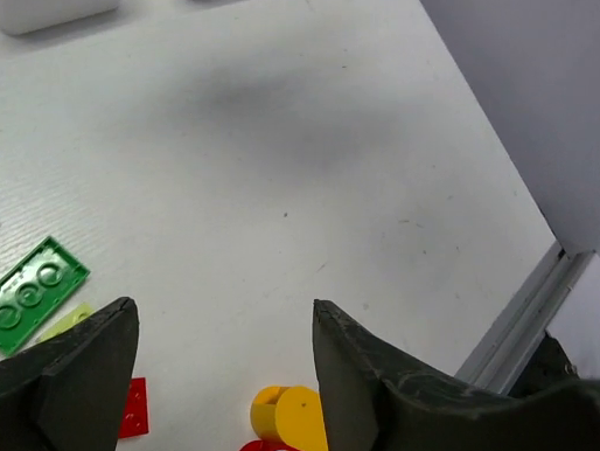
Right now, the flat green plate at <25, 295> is 15.8cm from the gripper tips.
